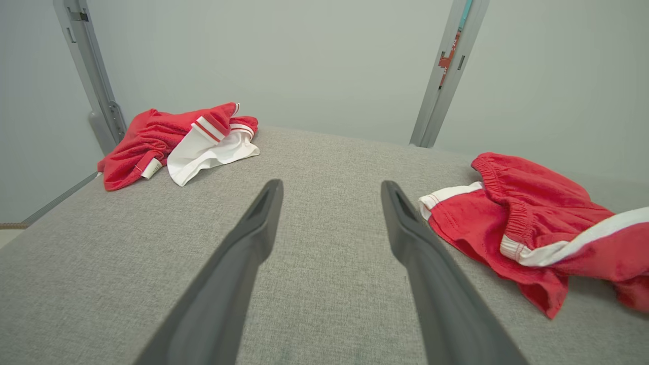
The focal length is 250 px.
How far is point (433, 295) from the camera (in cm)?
6.1
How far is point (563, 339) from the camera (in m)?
0.180
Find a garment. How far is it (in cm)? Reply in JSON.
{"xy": [521, 219], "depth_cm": 22.2}
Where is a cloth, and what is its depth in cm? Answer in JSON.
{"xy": [215, 145], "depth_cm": 32.3}
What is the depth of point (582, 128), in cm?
66.2
